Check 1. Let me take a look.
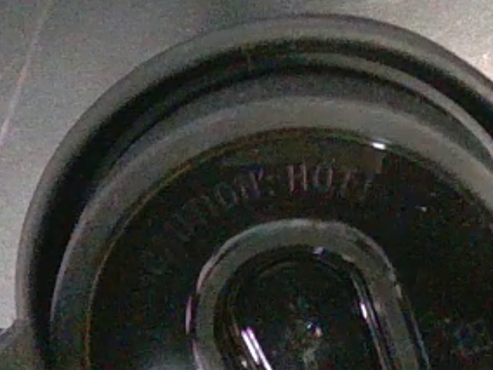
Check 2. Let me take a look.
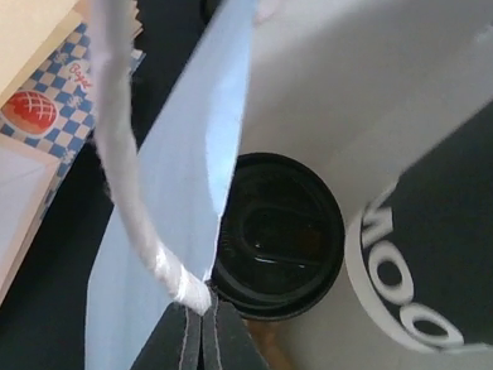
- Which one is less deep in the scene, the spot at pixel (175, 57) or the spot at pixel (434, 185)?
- the spot at pixel (434, 185)
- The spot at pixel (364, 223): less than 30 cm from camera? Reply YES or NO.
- YES
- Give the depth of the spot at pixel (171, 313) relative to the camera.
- ~8.4 cm
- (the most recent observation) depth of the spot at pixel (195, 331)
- ~8.0 cm
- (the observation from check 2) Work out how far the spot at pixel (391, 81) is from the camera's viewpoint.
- ~25.5 cm
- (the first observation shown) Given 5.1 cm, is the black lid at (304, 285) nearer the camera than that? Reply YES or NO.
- NO
